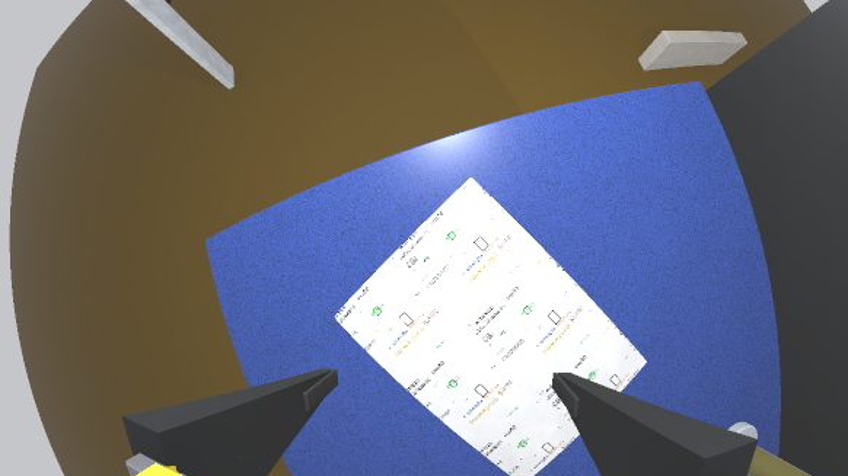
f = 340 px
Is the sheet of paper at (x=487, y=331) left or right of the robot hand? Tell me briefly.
Right, I think.
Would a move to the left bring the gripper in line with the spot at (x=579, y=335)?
No.
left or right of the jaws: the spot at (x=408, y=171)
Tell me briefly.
The spot at (x=408, y=171)? left.
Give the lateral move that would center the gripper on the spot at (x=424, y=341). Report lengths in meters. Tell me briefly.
Roughly 0.032 m left.
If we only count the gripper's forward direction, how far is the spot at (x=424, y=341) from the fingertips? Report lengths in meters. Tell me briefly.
About 0.194 m.
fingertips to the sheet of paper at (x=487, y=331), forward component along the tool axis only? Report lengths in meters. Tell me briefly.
0.197 m forward.
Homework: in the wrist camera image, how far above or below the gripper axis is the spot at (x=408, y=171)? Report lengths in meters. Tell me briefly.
Around 0.156 m up, I think.
